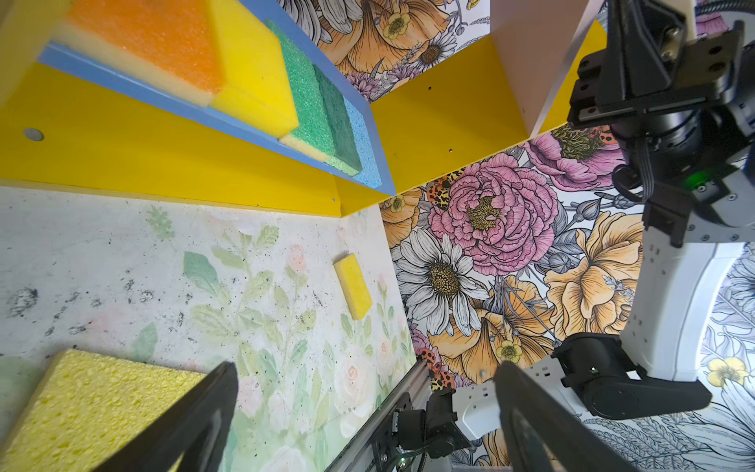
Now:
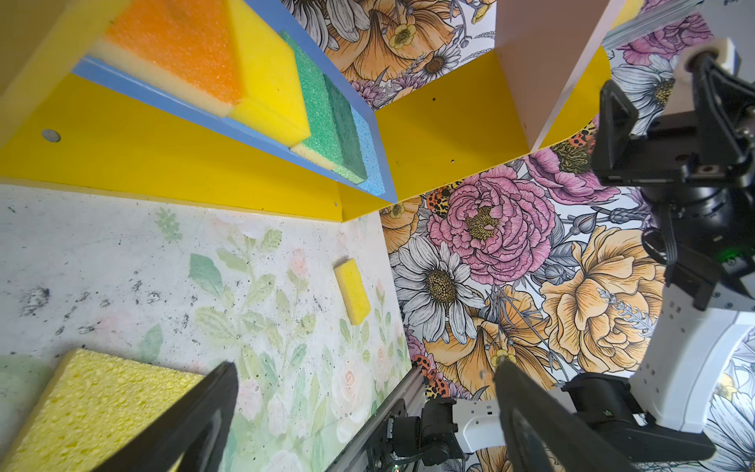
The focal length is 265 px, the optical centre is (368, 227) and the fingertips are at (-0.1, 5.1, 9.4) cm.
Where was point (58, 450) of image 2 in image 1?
[49, 451]
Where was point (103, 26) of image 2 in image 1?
[64, 8]
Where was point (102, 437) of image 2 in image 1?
[96, 437]
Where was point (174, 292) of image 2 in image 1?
[168, 290]
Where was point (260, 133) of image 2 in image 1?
[245, 123]
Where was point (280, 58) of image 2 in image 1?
[265, 46]
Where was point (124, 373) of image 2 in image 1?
[117, 372]
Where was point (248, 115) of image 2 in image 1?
[231, 105]
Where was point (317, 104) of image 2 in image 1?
[306, 94]
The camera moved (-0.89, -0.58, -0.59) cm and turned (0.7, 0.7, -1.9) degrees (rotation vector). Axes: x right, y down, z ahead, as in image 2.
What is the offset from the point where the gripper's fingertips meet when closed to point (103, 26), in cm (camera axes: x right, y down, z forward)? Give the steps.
Match in image 1: (64, 8)
Lens distortion: small
Corrected for the turn = (64, 8) rotated by (-0.7, -0.7, 1.9) degrees = (67, 0)
Parallax in x = 67 - 103 = -36 px
Pixels from centre = 67 - 368 = -301 px
Depth = (focal length · move right - pixels from centre · move ahead) / parallax = (265 · (-0.89) - (-301) · (-0.59)) / (-36) = (-235.85 - 177.59) / (-36) = -413.44 / (-36) = 11.5 cm
Right of the camera ≈ -11.5 cm
Down from the camera ≈ -8.2 cm
Offset = (right, down, depth) - fingertips = (-11.5, -8.2, 11.5) - (-0.1, 5.1, 9.4) = (-11.4, -13.3, 2.1) cm
Between the fingers? no
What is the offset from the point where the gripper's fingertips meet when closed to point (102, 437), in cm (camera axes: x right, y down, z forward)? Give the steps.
Match in image 1: (96, 437)
Lens distortion: small
Corrected for the turn = (96, 437) rotated by (-0.7, -0.7, 1.9) degrees = (79, 436)
Parallax in x = 79 - 102 = -23 px
Pixels from centre = 79 - 368 = -289 px
Depth = (focal length · move right - pixels from centre · move ahead) / parallax = (265 · (-0.89) - (-289) · (-0.59)) / (-23) = (-235.85 - 170.51) / (-23) = -406.36 / (-23) = 17.7 cm
Right of the camera ≈ -17.7 cm
Down from the camera ≈ 13.2 cm
Offset = (right, down, depth) - fingertips = (-17.7, 13.2, 17.7) - (-0.1, 5.1, 9.4) = (-17.6, 8.1, 8.3) cm
Between the fingers? no
